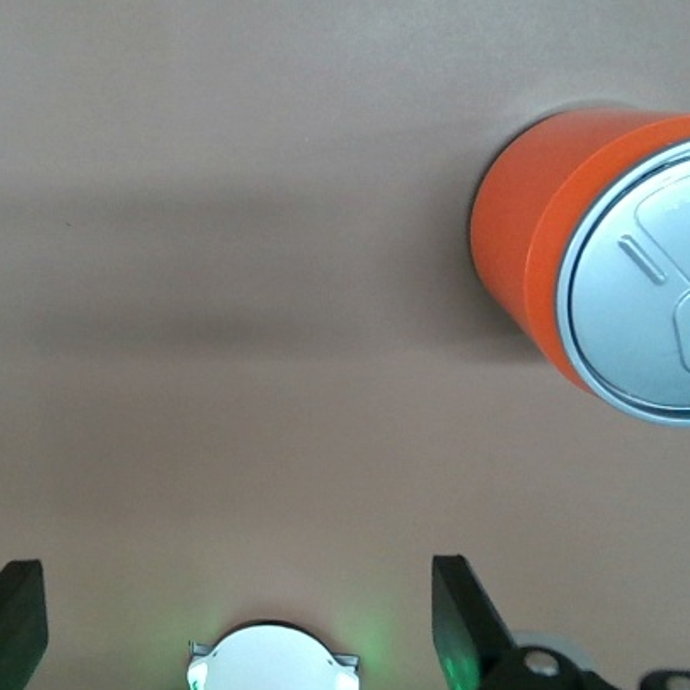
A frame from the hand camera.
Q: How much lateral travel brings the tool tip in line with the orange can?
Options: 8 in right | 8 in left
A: 8 in right
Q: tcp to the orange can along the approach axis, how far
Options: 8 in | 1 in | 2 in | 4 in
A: 8 in
